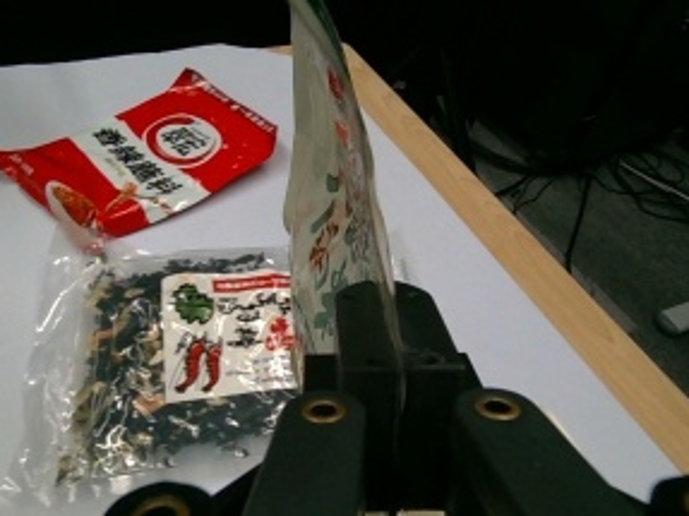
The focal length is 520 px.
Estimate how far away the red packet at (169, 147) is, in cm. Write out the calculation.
Physical size ≈ 21.2 cm
Edge pixels: (37, 201), (253, 113)
Size in pixels = √((253 - 37)² + (201 - 113)²) = 233 px
Depth = focal length · physical size / size in pixels = 520 · 21.2 / 233 = 47.3 cm
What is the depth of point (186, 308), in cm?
35.0
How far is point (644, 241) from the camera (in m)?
1.58
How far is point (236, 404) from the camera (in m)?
0.32
